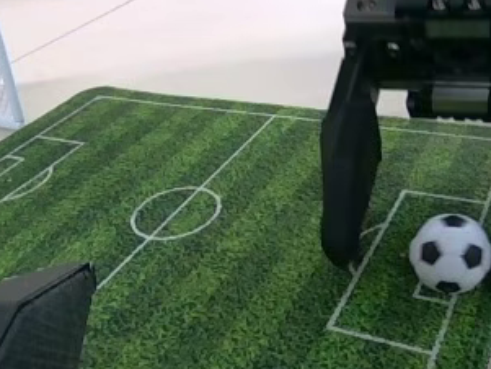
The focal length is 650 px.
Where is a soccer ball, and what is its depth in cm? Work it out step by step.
Location: (452, 253)
Opposite edges: (451, 214), (451, 293)
Span in the image = 293 - 214 = 79 px
True span ≈ 2.4 cm
Distance from the camera = focal length * true span / span in the image = 650 * 2.4 / 79 = 19.7 cm
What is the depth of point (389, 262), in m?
0.202
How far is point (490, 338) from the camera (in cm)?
17.1
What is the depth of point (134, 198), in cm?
25.4
